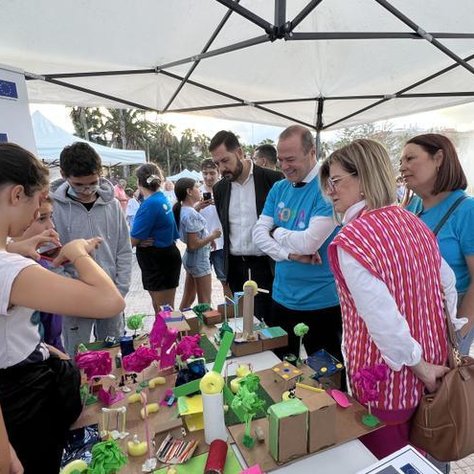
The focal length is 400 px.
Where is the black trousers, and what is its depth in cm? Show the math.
Pixel: (316, 332)
Edge pixels: (271, 314), (342, 343)
Apparent span = √((342 - 271)² + (343 - 314)²) = 77 px
Actual span ≈ 34.6 cm
Distance from the camera = focal length × actual span / apparent span = 400 × 34.6 / 77 = 179.7 cm
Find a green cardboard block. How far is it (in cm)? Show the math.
Pixel: (287, 430)
Edge pixels: (285, 462), (289, 399)
Apparent span = √((289 - 285)² + (462 - 399)²) = 63 px
Actual span ≈ 15.7 cm
Distance from the camera = focal length × actual span / apparent span = 400 × 15.7 / 63 = 99.7 cm
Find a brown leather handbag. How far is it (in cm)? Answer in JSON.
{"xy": [466, 407], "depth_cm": 112.3}
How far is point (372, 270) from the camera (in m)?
1.070
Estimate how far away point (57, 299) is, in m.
0.970
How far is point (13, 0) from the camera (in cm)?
165.7
